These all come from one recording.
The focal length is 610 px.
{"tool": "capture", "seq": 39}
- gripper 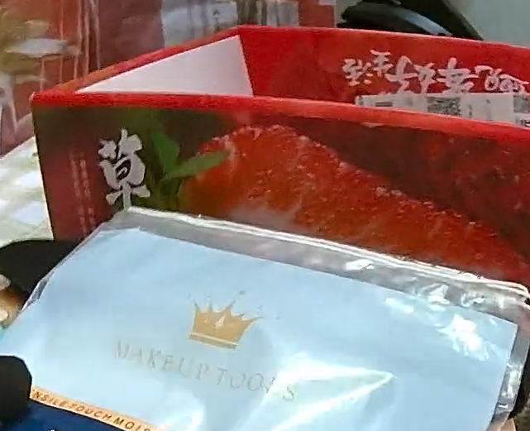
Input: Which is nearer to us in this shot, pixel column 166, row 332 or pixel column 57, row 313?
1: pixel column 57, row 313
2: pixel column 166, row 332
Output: 2
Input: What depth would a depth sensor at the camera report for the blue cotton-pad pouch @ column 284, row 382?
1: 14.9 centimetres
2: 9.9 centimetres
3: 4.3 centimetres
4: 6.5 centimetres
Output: 1
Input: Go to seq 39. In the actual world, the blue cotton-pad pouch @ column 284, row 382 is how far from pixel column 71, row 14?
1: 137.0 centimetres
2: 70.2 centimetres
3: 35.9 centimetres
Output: 2
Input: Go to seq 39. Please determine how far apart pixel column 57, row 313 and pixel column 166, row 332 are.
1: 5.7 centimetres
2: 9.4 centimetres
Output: 1
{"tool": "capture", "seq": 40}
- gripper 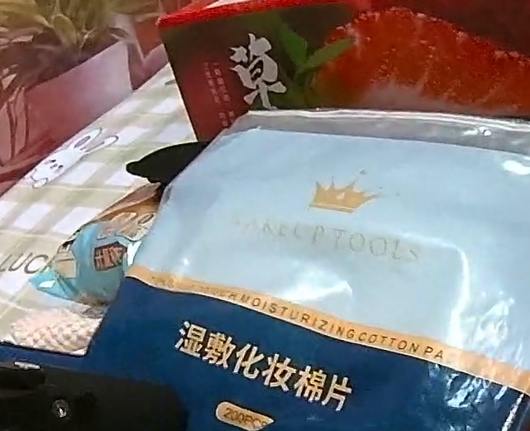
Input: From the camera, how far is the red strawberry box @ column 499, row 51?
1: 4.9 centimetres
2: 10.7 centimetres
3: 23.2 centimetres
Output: 3
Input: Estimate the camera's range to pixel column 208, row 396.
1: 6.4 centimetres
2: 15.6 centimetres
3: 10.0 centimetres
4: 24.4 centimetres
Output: 2
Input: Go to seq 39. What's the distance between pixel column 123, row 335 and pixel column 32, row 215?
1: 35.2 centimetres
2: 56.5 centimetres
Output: 1
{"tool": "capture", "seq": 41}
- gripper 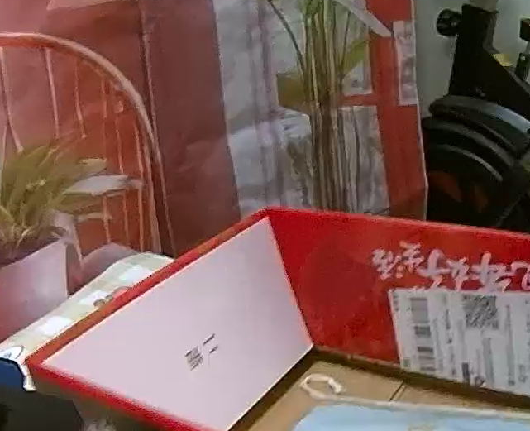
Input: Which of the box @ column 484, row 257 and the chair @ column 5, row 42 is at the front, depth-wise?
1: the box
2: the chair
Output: 1
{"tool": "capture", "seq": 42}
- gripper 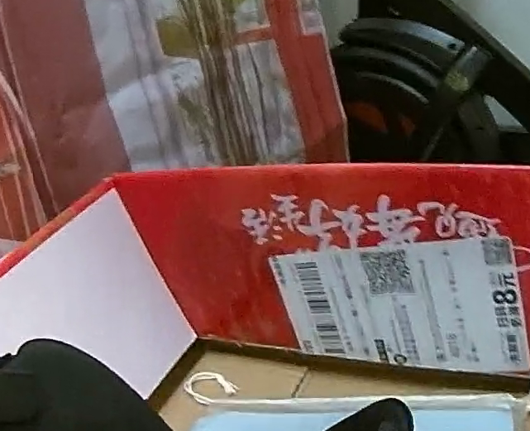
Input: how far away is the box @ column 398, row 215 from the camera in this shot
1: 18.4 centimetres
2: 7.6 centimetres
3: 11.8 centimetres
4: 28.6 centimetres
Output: 4
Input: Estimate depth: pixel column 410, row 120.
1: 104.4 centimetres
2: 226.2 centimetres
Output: 1
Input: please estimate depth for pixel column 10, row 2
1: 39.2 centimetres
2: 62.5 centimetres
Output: 2
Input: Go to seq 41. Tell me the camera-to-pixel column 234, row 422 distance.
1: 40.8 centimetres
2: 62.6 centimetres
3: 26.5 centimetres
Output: 1
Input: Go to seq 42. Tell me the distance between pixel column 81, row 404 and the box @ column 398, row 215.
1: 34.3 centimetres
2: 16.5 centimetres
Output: 2
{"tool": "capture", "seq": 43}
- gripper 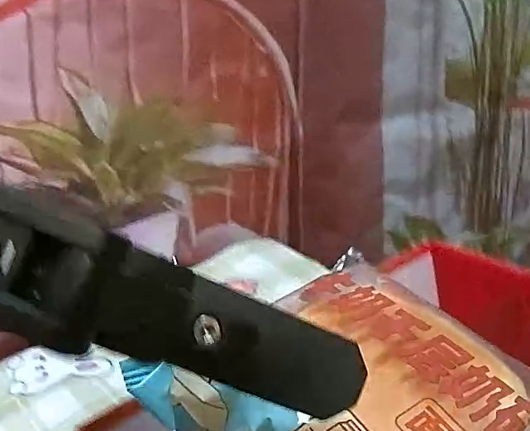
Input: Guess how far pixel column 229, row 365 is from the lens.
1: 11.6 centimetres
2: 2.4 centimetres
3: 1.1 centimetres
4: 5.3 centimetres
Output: 1
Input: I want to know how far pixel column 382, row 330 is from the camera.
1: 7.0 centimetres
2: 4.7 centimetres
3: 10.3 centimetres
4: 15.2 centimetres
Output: 4
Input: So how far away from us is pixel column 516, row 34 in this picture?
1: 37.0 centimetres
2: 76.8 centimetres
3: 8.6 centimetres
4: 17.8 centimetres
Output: 2
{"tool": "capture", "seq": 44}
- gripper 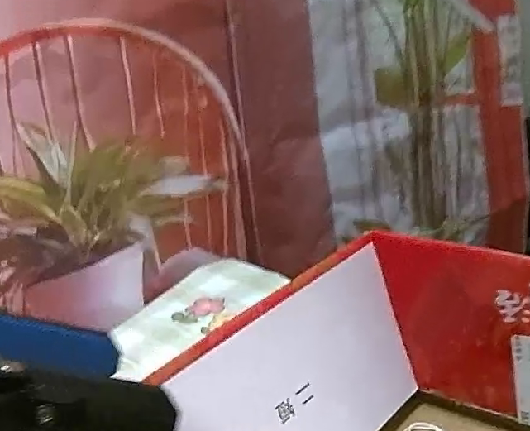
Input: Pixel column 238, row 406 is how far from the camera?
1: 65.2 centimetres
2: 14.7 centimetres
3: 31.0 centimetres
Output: 3
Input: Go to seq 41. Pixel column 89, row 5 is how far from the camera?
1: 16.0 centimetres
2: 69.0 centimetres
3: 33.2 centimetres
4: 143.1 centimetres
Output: 2
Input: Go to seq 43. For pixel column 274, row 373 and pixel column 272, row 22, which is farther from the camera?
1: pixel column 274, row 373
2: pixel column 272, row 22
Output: 2
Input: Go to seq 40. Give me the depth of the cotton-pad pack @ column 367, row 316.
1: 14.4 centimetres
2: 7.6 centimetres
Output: 1
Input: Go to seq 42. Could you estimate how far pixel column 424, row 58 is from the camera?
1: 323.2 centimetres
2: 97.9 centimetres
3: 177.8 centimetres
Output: 2
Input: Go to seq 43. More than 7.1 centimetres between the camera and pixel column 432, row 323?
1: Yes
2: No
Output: 1
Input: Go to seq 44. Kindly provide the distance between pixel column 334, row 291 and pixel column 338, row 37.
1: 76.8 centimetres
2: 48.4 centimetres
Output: 2
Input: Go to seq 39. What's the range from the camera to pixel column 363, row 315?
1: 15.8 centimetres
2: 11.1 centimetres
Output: 1
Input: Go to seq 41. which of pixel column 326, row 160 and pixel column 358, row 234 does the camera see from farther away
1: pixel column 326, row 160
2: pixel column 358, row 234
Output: 1
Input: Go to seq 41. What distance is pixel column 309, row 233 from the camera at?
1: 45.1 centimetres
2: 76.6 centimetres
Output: 1
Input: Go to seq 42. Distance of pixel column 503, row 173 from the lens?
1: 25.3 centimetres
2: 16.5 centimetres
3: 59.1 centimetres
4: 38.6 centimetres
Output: 1
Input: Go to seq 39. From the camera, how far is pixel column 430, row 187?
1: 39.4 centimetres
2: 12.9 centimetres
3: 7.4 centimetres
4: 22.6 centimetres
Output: 4
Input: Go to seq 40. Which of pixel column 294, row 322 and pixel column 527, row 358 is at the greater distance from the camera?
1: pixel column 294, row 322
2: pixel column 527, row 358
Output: 1
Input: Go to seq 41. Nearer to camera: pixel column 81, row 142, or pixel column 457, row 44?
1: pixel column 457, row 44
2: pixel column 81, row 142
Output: 2
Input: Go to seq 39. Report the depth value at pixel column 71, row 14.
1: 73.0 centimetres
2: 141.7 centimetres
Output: 1
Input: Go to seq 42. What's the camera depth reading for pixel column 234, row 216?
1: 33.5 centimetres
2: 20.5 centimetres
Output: 1
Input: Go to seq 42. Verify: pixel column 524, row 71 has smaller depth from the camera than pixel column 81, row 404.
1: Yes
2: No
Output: 2
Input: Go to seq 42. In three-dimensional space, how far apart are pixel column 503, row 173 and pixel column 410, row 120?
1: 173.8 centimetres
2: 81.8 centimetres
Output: 2
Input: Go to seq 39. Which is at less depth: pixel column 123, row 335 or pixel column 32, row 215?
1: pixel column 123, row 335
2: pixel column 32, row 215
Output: 1
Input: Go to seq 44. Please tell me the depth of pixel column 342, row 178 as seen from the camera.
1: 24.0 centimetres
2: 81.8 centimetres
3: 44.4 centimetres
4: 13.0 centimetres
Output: 2
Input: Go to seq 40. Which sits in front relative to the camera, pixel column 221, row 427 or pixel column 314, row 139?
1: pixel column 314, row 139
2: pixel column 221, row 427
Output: 2
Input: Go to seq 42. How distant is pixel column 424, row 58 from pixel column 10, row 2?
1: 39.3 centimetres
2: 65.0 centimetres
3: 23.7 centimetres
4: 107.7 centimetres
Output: 2
